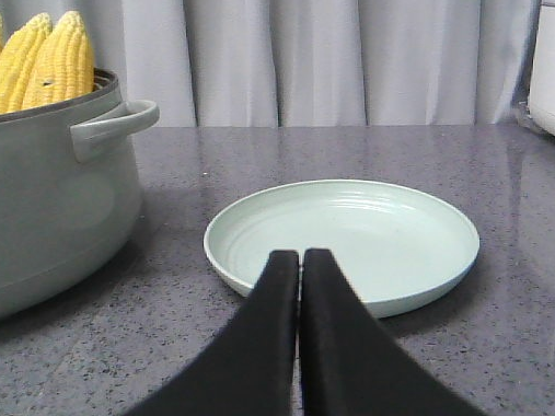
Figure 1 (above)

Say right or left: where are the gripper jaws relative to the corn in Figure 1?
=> right
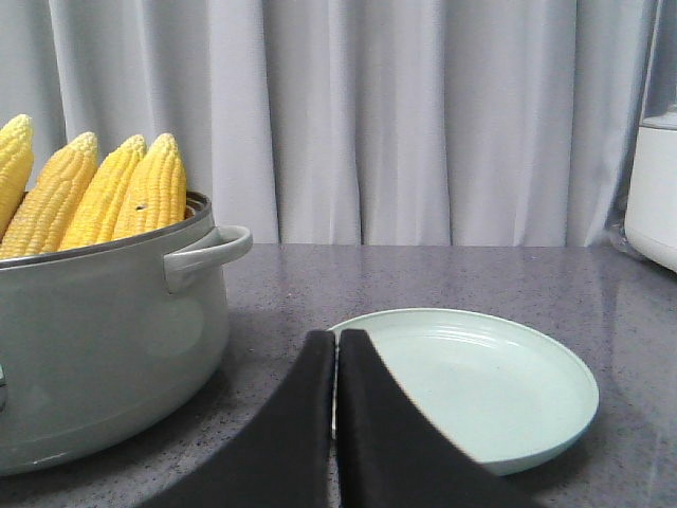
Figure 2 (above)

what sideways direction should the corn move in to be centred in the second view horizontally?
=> right
